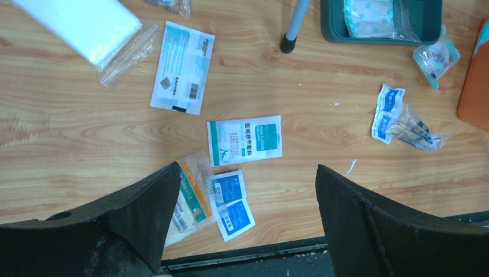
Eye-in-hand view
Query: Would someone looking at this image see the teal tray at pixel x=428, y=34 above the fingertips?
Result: yes
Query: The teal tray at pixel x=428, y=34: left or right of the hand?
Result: right
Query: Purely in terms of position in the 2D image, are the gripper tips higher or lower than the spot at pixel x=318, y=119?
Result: lower
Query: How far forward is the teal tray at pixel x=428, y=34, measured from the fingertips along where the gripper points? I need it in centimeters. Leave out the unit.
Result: 31.8
